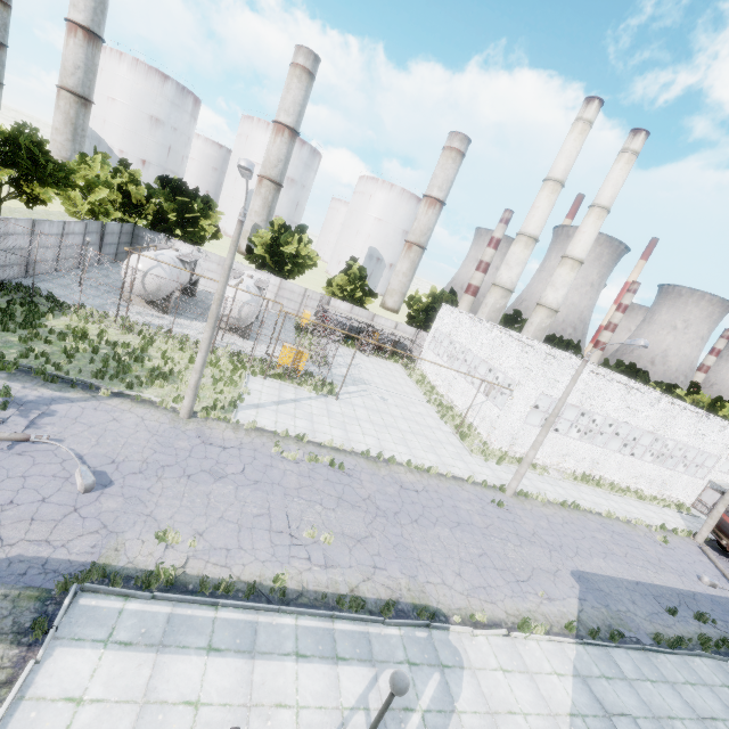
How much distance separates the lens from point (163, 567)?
896 cm

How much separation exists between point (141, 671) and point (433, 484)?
13.9m

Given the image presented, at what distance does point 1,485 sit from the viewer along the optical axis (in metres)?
9.69

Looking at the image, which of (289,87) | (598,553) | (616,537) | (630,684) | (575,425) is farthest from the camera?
(289,87)

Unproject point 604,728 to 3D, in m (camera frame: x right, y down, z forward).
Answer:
(6.47, 9.82, 9.84)

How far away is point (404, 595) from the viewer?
11.4 meters

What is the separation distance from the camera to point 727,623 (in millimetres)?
17016

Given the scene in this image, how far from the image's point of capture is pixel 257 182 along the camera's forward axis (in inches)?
3076

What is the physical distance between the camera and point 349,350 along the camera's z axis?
38.1 meters

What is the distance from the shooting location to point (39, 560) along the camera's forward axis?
329 inches

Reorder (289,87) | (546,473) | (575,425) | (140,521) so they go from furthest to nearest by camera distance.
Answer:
(289,87) → (575,425) → (546,473) → (140,521)

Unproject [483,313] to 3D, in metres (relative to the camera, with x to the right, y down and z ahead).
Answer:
(14.38, -6.12, 44.03)

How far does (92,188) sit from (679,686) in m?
47.1

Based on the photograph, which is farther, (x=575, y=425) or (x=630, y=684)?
(x=575, y=425)

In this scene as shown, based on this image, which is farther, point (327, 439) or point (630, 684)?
point (327, 439)

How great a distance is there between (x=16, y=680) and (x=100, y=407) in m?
9.67

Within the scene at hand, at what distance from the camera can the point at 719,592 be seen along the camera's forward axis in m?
19.5

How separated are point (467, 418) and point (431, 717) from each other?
23.4 meters

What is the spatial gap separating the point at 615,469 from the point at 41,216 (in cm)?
6286

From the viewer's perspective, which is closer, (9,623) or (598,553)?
(9,623)

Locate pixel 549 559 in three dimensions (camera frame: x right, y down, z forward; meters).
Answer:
(8.28, 8.73, 16.30)

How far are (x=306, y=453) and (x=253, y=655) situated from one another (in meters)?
8.87

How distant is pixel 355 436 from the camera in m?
20.2
